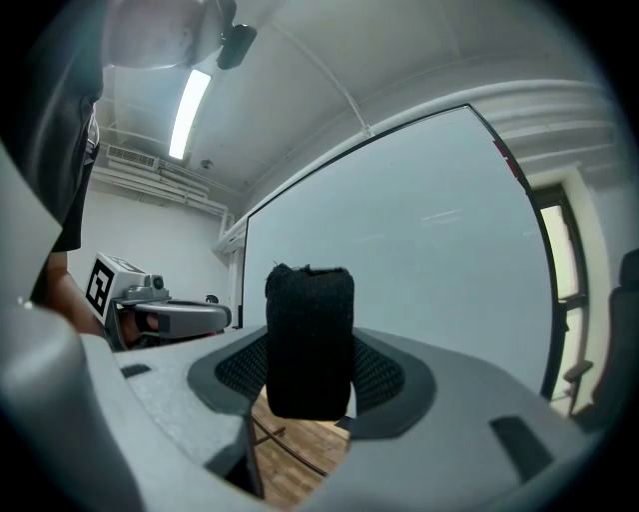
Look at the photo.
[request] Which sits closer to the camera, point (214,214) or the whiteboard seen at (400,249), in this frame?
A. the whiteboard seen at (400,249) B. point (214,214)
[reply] A. the whiteboard seen at (400,249)
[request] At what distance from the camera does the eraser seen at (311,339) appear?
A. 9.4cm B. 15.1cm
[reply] A. 9.4cm
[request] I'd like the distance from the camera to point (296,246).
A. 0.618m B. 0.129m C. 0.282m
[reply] A. 0.618m
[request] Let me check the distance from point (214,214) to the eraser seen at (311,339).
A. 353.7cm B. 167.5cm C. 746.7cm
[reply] A. 353.7cm
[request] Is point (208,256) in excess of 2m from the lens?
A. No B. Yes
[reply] B. Yes
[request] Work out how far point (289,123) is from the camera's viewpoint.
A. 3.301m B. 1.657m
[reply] B. 1.657m
